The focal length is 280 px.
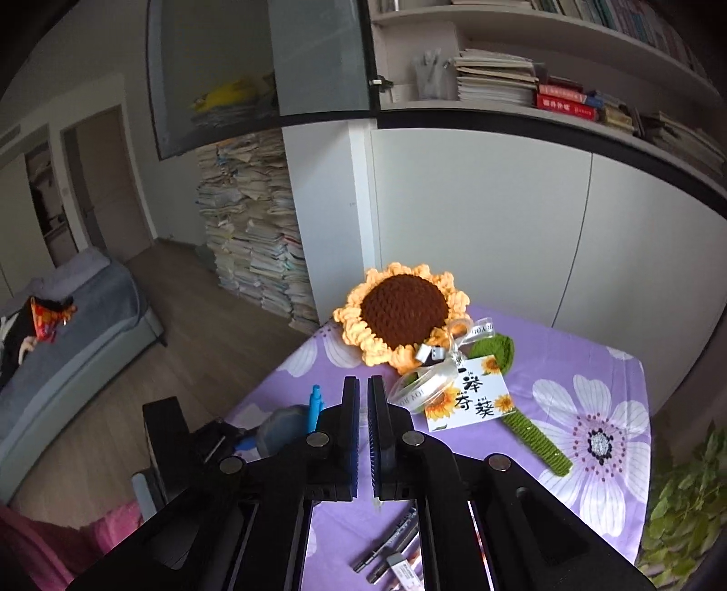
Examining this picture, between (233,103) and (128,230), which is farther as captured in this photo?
(128,230)

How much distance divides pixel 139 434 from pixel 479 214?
1433 mm

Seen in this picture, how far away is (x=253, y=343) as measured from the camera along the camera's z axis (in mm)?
1246

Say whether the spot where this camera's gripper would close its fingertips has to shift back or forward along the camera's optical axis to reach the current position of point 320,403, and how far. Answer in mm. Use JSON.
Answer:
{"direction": "forward", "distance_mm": 91}

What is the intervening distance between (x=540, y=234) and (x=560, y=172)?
15.3 centimetres

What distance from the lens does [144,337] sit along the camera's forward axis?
1118 mm

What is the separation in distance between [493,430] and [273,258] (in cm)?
109.3

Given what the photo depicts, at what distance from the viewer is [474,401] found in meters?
0.306

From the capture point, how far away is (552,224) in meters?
0.488

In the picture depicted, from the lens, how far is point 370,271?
49.1 cm

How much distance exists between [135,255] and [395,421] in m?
4.020

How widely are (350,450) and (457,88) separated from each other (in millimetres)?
728

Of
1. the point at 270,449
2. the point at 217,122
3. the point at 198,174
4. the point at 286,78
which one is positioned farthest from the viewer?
the point at 198,174

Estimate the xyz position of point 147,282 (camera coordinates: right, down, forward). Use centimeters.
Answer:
(-190.7, -25.3, 196.6)

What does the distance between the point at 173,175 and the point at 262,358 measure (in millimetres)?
2092

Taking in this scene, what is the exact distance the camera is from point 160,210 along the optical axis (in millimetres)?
2477

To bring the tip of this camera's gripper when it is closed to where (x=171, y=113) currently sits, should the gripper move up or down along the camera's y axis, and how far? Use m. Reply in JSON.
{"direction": "up", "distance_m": 0.311}

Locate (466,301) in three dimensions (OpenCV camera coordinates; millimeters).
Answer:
(166, -15, 421)

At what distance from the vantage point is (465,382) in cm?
32.7

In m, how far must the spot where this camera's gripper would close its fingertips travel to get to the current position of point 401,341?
0.260

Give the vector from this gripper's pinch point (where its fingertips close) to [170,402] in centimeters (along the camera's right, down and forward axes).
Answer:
(-13.0, 2.5, 2.1)

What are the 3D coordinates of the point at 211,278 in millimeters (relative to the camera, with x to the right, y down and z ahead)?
(-1084, -231, 1808)

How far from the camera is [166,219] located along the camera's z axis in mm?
2482

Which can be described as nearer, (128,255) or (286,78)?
(286,78)

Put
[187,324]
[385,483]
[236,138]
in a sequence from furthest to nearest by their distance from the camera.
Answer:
[187,324] → [236,138] → [385,483]

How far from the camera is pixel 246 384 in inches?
41.52
